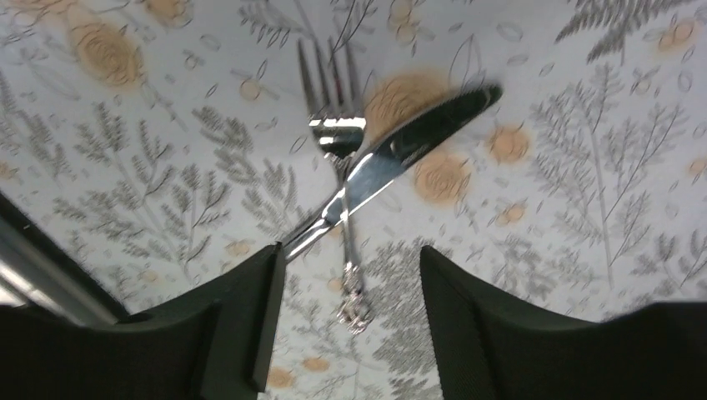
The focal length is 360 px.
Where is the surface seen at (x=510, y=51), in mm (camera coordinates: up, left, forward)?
(68, -70, 159)

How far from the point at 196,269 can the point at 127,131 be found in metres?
0.095

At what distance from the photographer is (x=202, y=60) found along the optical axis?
162 millimetres

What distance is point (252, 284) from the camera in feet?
0.335

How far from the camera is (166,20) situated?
0.153m

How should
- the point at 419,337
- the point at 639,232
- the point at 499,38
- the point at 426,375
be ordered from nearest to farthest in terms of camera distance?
1. the point at 499,38
2. the point at 639,232
3. the point at 419,337
4. the point at 426,375

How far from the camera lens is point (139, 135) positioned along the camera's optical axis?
0.181 metres

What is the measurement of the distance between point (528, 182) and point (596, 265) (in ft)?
0.284

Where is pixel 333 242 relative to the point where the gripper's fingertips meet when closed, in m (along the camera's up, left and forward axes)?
(-0.005, 0.011, 0.070)

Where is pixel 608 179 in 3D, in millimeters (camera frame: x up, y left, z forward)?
(13, -139, 195)

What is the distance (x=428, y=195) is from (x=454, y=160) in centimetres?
2.5

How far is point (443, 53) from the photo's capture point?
160mm

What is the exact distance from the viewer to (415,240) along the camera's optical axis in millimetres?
218

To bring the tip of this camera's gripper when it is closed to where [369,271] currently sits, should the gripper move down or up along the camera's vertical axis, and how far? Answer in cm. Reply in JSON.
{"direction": "down", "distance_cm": 2.5}

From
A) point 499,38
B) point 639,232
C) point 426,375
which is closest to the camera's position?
point 499,38

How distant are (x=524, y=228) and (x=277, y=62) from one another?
16.6 cm

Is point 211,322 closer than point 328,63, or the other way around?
point 211,322

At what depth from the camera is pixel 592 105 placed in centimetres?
17.3

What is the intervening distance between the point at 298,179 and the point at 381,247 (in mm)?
67

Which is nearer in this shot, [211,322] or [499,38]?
[211,322]

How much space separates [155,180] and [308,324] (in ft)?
0.466

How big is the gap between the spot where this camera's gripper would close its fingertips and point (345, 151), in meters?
0.059

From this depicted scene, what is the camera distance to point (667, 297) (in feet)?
0.810

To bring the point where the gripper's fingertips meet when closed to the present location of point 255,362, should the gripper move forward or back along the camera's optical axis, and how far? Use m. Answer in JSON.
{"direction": "back", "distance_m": 0.045}

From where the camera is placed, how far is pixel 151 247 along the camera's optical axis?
221mm

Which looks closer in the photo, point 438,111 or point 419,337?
point 438,111

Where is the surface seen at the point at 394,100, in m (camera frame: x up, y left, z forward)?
(0.050, -0.019, 0.172)
